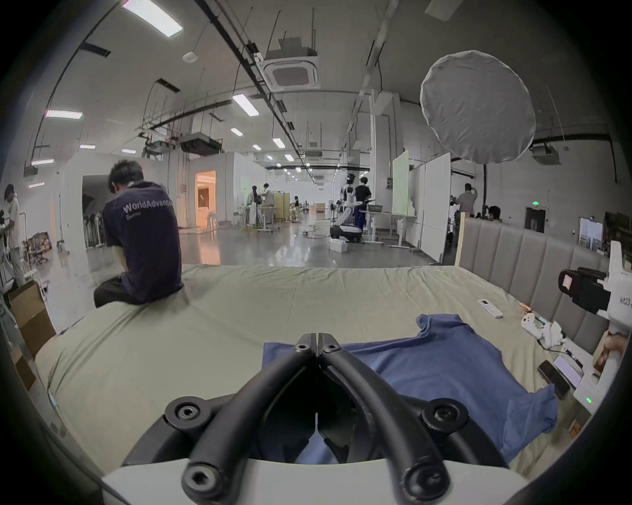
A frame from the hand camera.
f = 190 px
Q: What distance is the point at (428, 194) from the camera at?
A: 2.9 m.
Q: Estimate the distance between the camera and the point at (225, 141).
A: 6.2 m.
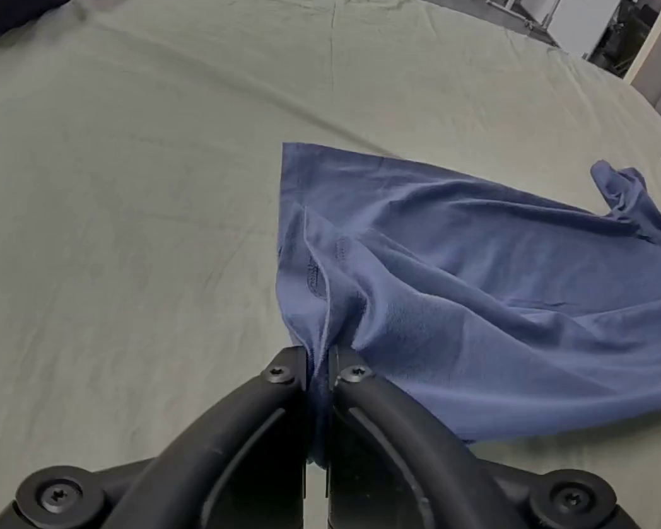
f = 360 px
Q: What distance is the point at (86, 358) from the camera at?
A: 0.2 m.
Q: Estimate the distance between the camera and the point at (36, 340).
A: 0.2 m.
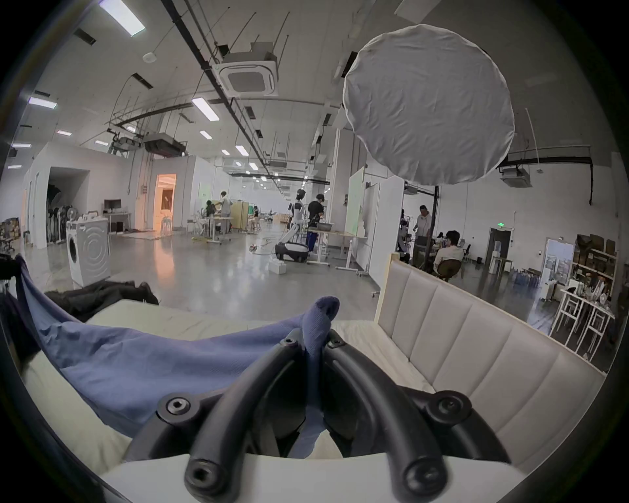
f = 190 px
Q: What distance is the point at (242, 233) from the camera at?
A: 6.5 m.
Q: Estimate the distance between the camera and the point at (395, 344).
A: 0.7 m.
